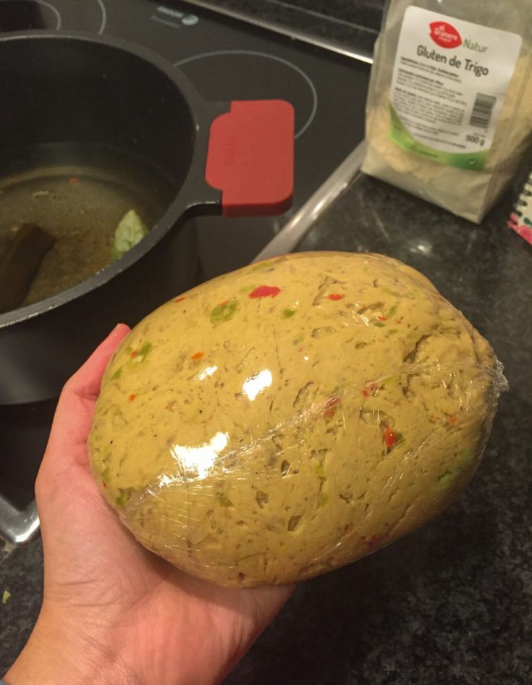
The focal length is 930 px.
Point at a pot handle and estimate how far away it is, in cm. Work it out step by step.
Location: (252, 158)
Edge pixels: (248, 216), (257, 100)
Apparent size = sqrt((257 - 248)^2 + (216 - 100)^2) = 116 px
True size ≈ 8.5 cm
Depth = focal length * true size / apparent size = 930 * 8.5 / 116 = 68.1 cm
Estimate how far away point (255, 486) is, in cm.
51.4
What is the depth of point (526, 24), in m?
0.67
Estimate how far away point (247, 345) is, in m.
0.53
